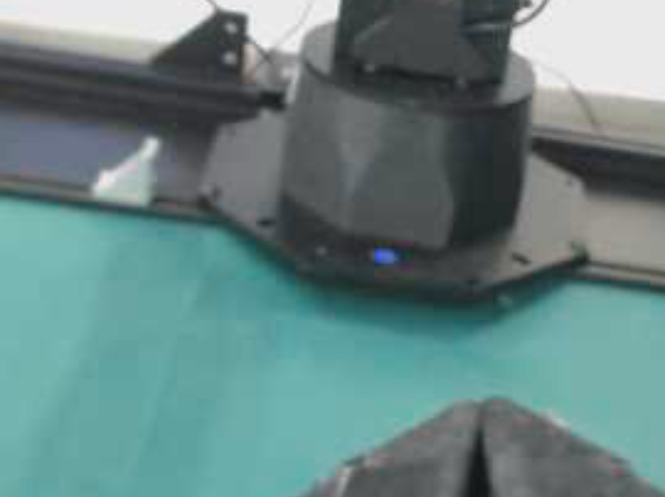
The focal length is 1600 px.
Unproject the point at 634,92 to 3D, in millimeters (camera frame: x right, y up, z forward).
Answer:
(205, 107, 1088)

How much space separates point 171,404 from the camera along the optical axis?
0.65 meters

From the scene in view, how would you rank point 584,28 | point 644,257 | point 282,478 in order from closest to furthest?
point 282,478 → point 644,257 → point 584,28

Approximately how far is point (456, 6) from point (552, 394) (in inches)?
6.74

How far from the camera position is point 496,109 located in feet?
2.36

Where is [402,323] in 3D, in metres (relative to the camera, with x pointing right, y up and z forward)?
(0.032, -0.034, 0.731)

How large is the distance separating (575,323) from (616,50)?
45.7 centimetres

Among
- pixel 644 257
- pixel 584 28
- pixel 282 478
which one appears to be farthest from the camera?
pixel 584 28

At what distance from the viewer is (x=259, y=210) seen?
78.1 centimetres

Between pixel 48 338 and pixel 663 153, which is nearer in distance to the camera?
pixel 48 338

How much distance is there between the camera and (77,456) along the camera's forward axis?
612mm

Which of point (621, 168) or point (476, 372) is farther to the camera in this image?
point (621, 168)

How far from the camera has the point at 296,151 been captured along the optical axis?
30.02 inches

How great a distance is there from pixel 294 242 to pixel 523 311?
0.369 ft

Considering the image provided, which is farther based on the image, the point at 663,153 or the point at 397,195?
the point at 663,153

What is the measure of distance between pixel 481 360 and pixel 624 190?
23.6 centimetres

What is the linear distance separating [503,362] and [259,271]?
127mm

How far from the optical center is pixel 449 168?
726 mm

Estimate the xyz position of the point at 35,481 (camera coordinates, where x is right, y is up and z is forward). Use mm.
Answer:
(-109, -86, 597)

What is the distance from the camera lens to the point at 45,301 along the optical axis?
2.341 feet

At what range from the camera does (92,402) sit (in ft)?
2.12

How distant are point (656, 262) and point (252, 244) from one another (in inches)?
8.39

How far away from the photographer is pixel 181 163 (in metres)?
0.86
